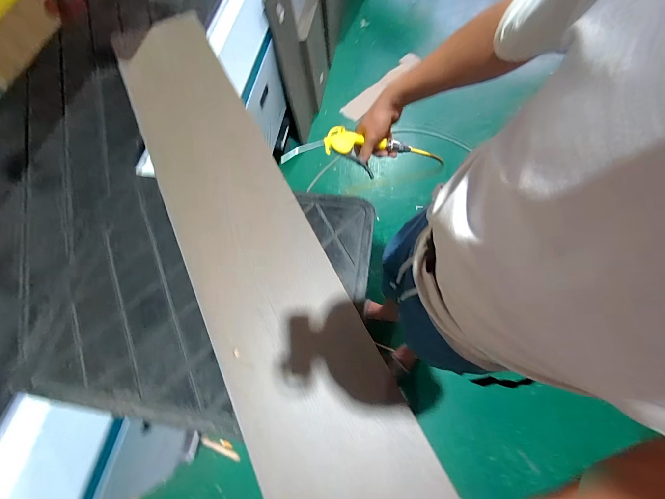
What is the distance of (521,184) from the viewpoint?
0.255 metres

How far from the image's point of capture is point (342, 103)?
2.267m

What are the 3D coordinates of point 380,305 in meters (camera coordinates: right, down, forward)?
(0.228, 0.266, 1.371)

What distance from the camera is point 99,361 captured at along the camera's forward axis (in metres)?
0.547

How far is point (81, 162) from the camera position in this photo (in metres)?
0.669

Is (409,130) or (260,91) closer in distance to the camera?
(260,91)

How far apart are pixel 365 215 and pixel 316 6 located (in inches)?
65.44

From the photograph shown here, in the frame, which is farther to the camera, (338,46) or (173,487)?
(338,46)

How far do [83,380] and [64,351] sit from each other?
78 mm

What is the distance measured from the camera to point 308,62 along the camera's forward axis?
1.733 meters

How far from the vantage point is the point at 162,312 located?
590 mm

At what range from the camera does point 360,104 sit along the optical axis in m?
1.876

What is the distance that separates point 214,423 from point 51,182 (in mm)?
814

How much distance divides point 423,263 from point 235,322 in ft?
1.132

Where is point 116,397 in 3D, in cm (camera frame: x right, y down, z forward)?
(-38.1, 26.2, 51.3)

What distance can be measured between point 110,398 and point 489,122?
214.7cm

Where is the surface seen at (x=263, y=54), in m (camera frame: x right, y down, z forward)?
(-0.286, -0.813, 1.212)

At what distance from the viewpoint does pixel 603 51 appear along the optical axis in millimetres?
194

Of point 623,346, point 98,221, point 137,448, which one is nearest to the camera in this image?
point 623,346

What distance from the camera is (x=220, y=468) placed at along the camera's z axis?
1227mm

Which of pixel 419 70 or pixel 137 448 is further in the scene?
pixel 137 448

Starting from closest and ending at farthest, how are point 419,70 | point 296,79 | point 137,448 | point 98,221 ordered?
1. point 419,70
2. point 98,221
3. point 137,448
4. point 296,79

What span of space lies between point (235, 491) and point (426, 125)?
2.072m
